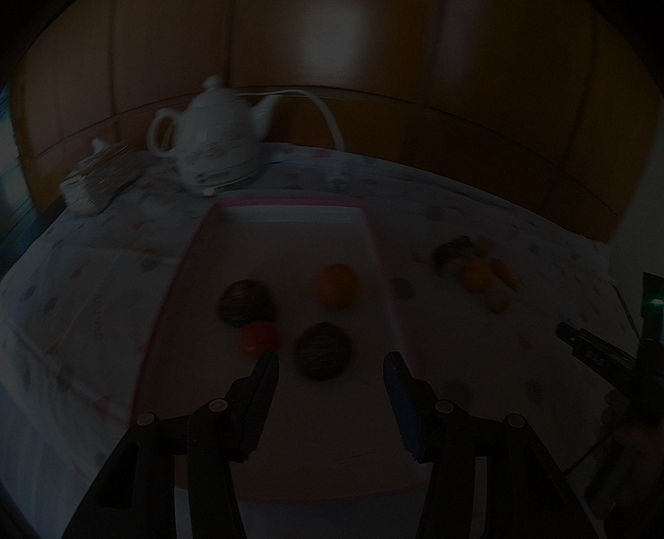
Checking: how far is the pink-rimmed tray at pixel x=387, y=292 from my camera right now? I'd say 20.9 centimeters.
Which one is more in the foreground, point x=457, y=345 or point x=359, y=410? Point x=359, y=410 is closest.
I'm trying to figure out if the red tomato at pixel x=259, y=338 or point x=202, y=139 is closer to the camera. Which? It looks like the red tomato at pixel x=259, y=338 is nearer.
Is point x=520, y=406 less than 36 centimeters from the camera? Yes.
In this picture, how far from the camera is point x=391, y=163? 43.9 centimeters from the camera.
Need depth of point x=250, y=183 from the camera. Roughly 39.2 centimeters.
